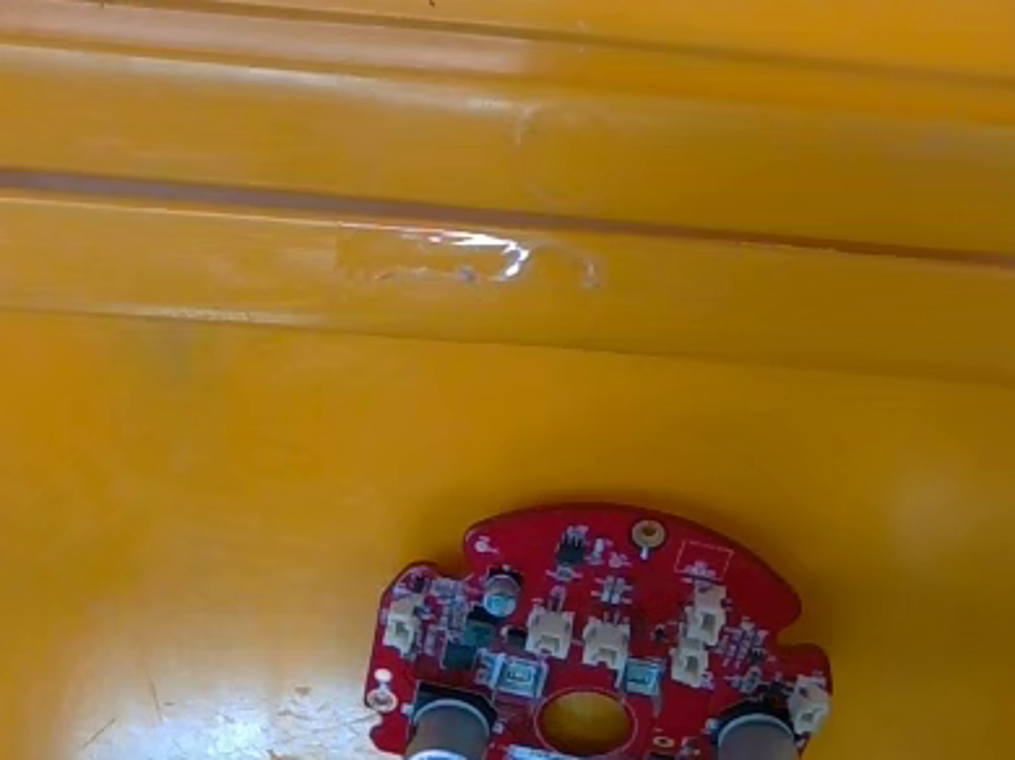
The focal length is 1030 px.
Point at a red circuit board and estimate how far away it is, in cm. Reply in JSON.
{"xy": [422, 625], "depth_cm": 19.9}
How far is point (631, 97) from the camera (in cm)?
11.8
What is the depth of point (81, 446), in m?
0.20
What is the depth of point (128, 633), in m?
0.21
